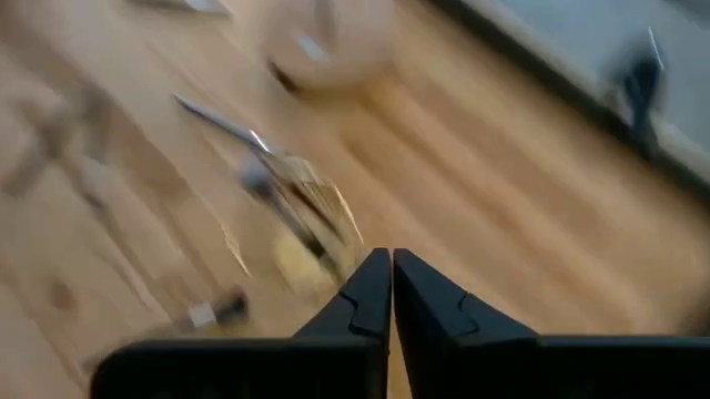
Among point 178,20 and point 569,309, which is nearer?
point 569,309

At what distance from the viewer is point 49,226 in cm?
35.0

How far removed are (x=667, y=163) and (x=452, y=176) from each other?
0.19m

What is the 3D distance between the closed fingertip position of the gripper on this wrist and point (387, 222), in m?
0.22

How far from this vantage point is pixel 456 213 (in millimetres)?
323

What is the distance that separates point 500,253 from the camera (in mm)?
312

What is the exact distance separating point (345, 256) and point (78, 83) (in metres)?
0.35

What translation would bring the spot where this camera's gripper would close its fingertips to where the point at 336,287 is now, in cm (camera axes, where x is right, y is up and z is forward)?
(-3.2, -5.7, 20.6)

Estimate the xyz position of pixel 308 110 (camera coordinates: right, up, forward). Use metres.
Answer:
(-0.052, 0.091, 0.360)

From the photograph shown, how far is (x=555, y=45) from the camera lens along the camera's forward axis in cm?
35.1

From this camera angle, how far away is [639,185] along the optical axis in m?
0.32

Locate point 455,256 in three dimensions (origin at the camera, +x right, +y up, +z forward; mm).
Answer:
(82, -48, 314)

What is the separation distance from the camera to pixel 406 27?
0.38 m

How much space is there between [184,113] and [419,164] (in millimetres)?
247

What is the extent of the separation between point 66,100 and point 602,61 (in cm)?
55.3

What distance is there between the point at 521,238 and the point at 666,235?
121 millimetres

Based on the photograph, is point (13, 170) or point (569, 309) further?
point (13, 170)

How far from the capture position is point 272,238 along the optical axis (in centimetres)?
33.0

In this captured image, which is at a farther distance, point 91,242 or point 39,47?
point 39,47

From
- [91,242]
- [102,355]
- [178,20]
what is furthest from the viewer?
[178,20]

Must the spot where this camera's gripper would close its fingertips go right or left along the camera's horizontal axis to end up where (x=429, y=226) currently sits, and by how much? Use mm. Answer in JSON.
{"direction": "right", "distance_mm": 51}

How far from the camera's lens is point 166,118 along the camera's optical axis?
37.2cm

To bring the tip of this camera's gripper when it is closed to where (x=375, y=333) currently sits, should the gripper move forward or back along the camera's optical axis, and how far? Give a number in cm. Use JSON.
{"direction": "back", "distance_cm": 5.0}

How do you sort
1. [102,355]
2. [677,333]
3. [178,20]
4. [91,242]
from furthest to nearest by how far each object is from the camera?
[178,20] → [91,242] → [102,355] → [677,333]

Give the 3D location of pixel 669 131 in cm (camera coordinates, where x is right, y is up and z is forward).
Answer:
(26.7, 6.1, 31.0)

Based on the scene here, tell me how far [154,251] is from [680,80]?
1.677ft

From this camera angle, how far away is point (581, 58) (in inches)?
13.46
